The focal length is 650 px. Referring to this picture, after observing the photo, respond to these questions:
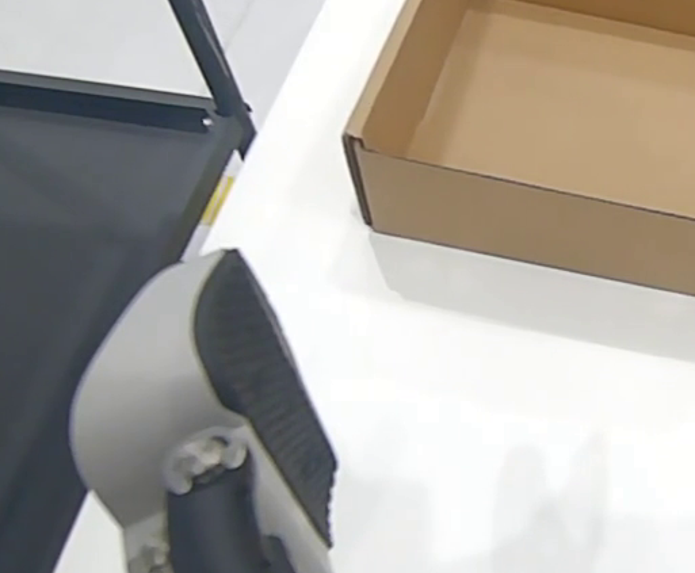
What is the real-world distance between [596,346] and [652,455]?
0.183 ft

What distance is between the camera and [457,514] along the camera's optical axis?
26.4 cm

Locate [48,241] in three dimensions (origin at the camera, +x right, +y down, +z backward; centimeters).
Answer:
(-20.3, -3.1, -51.8)

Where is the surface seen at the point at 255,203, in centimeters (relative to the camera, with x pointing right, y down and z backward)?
(-4.5, -4.2, -35.7)

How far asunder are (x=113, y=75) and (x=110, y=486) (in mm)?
1324

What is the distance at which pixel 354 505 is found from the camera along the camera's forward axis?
0.273m

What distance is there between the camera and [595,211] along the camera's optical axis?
0.857ft

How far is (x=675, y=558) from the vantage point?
238 millimetres

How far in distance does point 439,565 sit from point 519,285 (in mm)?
131

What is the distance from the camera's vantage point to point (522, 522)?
25.7 centimetres

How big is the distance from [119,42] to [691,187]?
4.081 ft

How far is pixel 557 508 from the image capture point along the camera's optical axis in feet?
0.842

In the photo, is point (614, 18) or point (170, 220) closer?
point (614, 18)

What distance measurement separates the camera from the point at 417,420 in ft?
0.936

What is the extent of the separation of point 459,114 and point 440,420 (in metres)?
0.181

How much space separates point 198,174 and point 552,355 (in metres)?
0.347

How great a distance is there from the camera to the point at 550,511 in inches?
10.11

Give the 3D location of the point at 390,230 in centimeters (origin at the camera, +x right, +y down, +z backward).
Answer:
(2.1, -2.7, -32.7)

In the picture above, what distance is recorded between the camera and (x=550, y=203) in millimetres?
267
